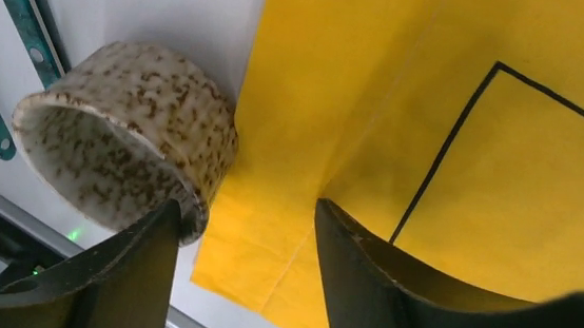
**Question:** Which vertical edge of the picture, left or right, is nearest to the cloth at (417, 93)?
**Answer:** right

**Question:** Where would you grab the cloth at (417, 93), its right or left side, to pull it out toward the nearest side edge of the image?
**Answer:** right

